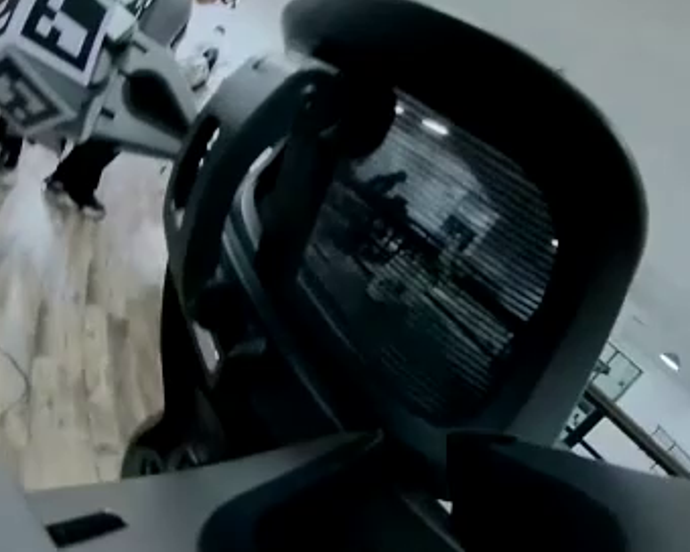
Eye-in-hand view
nearer item, pixel (157, 331) vs pixel (187, 108) = pixel (187, 108)
pixel (167, 120) camera distance (mm) = 255
pixel (167, 136) z-depth (mm) = 255
distance from camera to pixel (157, 408) (mm) = 1097
pixel (167, 136) distance from pixel (157, 331) (mm) = 1452
